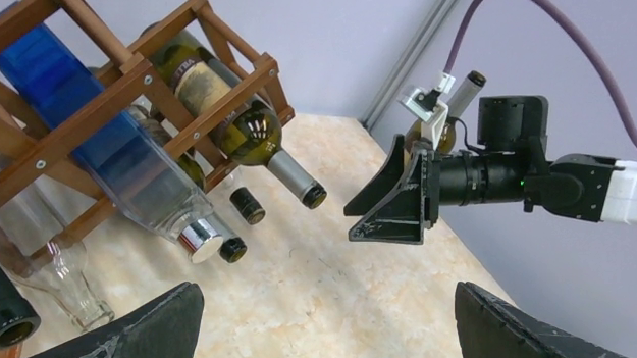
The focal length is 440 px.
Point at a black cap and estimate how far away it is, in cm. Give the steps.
Position in the image: (242, 199)
Endpoints: (235, 191), (260, 220)
Size in pixels = sqrt((260 - 235)^2 + (220 - 191)^2) = 38 px
Actual size: about 5.3 cm
Distance = focal length * actual size / size in pixels = 440 * 5.3 / 38 = 61.4 cm
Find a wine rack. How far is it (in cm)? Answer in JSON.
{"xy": [38, 147], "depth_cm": 32.6}
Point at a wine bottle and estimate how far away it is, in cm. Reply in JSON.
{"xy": [245, 137], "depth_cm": 48.4}
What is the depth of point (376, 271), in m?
0.699
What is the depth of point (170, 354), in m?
0.119
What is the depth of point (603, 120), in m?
0.762
